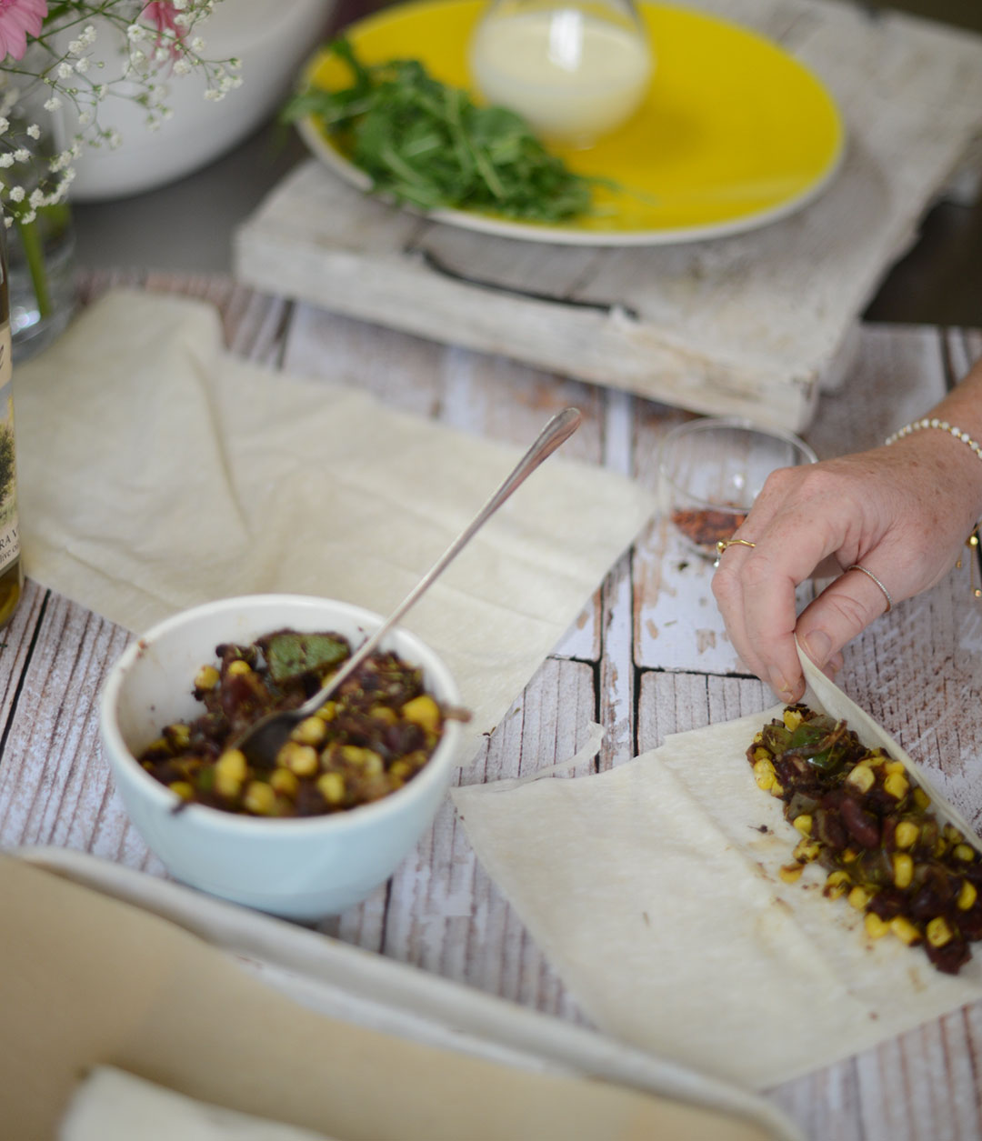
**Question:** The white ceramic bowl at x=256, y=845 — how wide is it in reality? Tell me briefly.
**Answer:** About 129 mm across.

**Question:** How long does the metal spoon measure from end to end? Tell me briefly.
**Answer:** close to 190 mm

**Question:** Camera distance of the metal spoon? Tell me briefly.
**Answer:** Somewhere near 696 mm.

